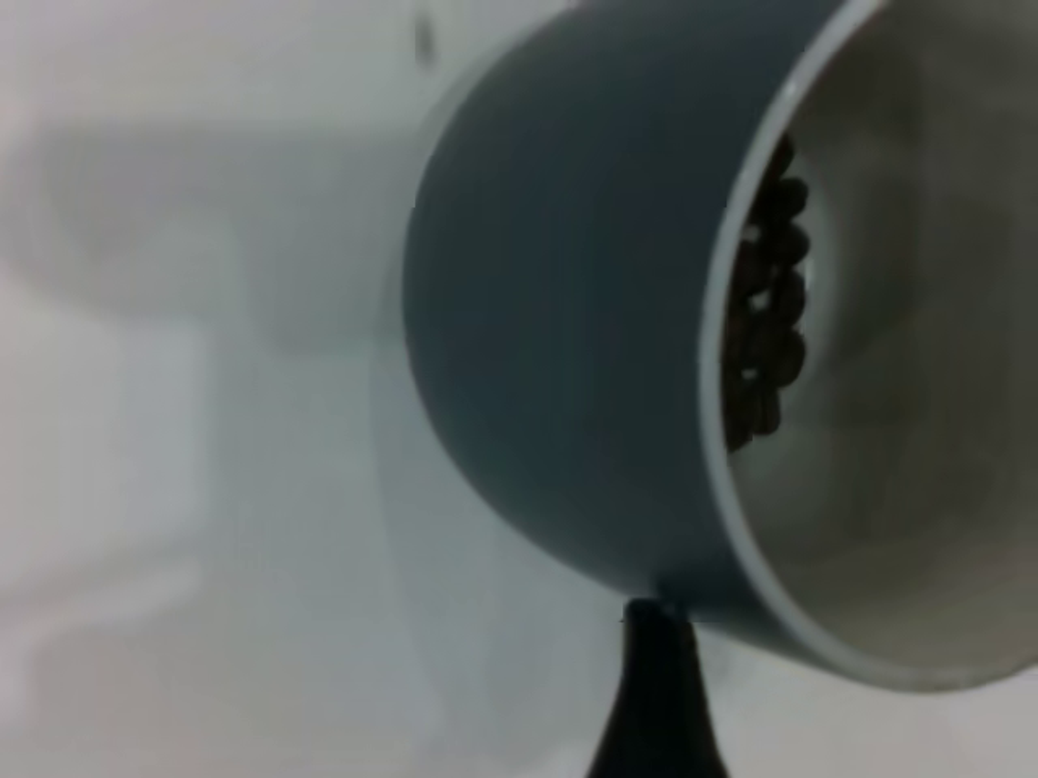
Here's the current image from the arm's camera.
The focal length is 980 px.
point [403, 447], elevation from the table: 0 mm
